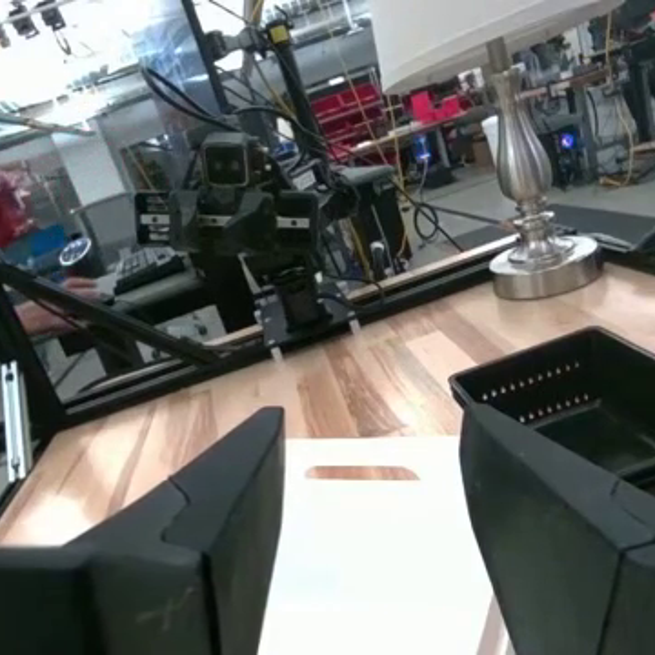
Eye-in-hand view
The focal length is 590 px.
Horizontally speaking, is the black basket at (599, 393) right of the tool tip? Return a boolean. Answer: true
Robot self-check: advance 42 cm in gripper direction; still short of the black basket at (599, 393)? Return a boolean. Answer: false
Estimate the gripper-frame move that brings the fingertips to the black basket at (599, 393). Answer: 18.8 cm to the right, then 13.0 cm down, then 27.2 cm forward
